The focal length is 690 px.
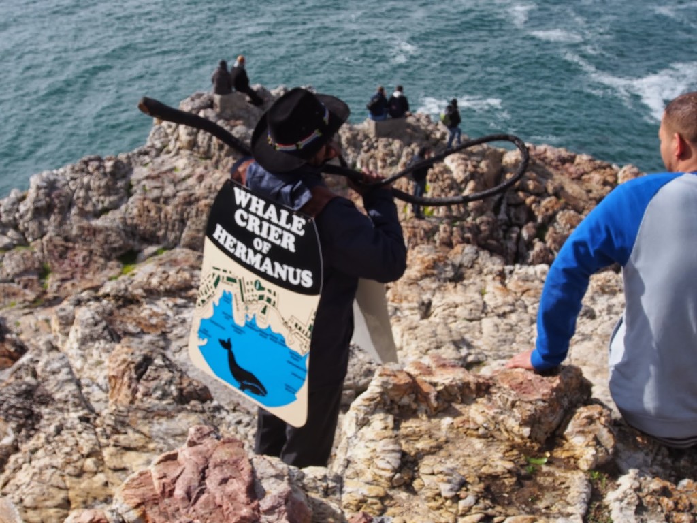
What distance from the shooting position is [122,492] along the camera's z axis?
11.7 feet

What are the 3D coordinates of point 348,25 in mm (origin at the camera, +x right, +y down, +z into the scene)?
(-24, -16475, 48094)

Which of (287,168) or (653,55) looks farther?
(653,55)

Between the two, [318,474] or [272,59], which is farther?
[272,59]

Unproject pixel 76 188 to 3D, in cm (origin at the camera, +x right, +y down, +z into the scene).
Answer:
(-649, -175, 1644)

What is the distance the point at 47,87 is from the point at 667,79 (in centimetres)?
3630

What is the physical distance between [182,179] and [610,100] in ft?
96.4

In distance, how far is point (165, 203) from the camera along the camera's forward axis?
1565 centimetres

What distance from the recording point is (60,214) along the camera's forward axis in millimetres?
15859

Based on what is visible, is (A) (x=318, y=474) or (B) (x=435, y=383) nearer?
(A) (x=318, y=474)

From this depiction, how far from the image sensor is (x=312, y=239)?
14.3ft

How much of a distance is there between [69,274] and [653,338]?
40.9ft

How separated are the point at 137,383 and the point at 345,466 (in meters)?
2.33

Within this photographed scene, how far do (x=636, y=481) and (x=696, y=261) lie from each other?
1.45 metres

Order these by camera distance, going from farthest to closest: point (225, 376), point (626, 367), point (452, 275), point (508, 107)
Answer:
1. point (508, 107)
2. point (452, 275)
3. point (225, 376)
4. point (626, 367)

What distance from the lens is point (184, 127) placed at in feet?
60.7

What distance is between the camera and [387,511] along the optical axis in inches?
162

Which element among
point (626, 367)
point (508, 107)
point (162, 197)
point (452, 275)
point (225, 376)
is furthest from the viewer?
point (508, 107)

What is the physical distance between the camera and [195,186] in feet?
53.6

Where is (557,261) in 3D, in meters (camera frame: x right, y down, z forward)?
(1.23, 0.00, 4.04)

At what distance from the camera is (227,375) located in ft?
16.3

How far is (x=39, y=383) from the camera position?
19.4 feet

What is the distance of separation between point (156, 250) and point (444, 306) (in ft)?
22.9
